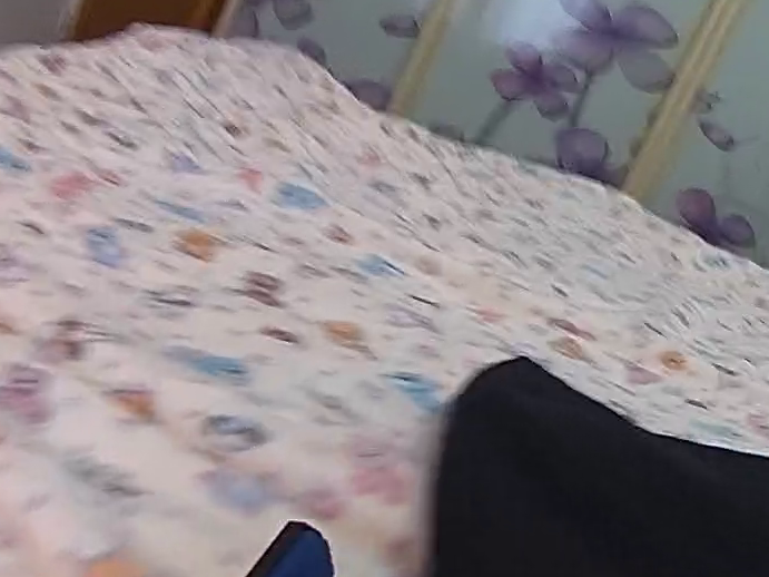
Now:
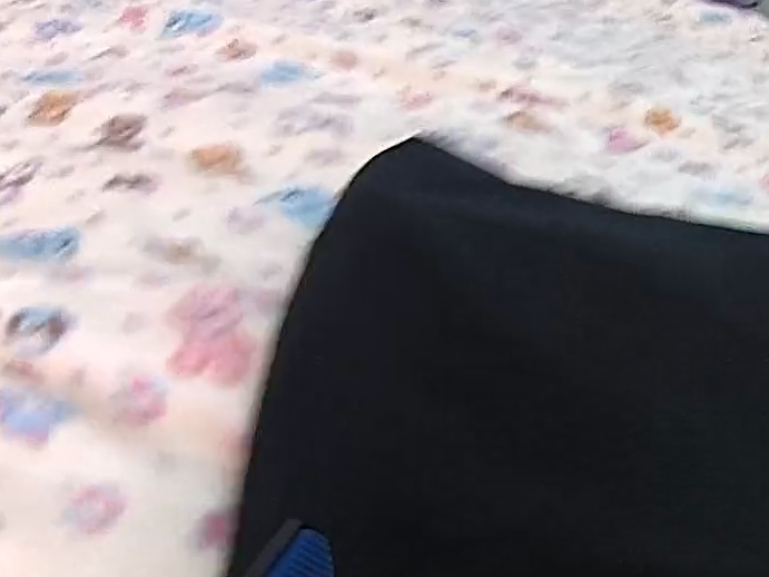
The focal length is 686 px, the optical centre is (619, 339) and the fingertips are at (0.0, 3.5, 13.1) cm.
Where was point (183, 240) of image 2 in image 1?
[334, 395]
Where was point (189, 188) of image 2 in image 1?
[329, 353]
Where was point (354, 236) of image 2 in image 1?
[482, 419]
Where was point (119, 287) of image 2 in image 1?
[297, 419]
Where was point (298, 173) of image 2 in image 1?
[407, 360]
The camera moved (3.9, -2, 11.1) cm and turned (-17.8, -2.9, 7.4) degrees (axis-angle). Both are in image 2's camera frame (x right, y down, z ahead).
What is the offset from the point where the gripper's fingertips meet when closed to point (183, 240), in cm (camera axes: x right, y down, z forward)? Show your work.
Same point in image 1: (334, 395)
Lens distortion: too large to triangulate
Depth ~ 23.4 cm
Right of the camera ~ -17.6 cm
Down from the camera ~ -4.0 cm
Offset = (right, down, depth) - fingertips = (-17.6, -4.0, 23.4) - (0.0, 3.5, 13.1) = (-17.6, -7.5, 10.3) cm
Would the fingertips close on that exact spot? no
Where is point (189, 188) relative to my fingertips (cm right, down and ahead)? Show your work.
Same point in image 1: (329, 353)
Lens distortion: too large to triangulate
Depth ~ 26.2 cm
Right of the camera ~ -19.5 cm
Down from the camera ~ -6.8 cm
Offset = (right, down, depth) - fingertips = (-19.5, -6.8, 26.2) - (0.0, 3.5, 13.1) = (-19.5, -10.3, 13.1) cm
Would the fingertips close on that exact spot? no
